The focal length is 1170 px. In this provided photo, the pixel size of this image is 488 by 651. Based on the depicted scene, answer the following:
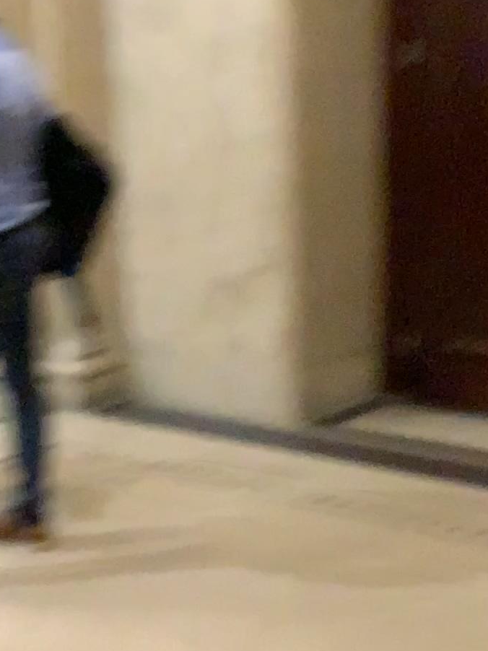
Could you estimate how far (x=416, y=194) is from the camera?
15.9 feet

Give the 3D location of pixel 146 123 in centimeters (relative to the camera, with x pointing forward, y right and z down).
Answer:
(483, -40, -83)

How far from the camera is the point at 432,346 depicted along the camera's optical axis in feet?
16.2

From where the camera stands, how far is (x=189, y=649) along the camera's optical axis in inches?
115

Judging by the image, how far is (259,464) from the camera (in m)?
4.27

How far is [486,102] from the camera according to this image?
459cm

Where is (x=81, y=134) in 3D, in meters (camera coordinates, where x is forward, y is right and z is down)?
(4.98, -0.69, -0.81)

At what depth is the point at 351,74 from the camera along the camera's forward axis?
467cm

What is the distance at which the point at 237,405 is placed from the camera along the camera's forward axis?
4890 mm

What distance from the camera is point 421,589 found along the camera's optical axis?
126 inches

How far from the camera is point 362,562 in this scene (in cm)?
340
